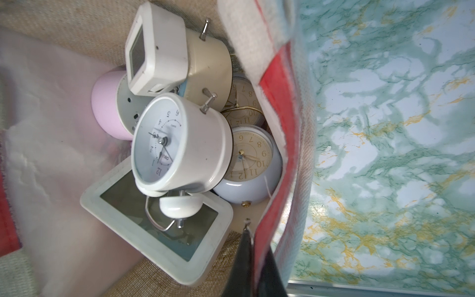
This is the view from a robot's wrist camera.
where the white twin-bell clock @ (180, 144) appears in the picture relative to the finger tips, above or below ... Above.
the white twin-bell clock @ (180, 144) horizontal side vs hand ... Left.
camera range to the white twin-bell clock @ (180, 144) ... 12 centimeters.
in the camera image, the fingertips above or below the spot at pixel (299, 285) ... Above.
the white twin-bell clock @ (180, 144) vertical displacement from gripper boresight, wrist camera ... 3 centimeters up.
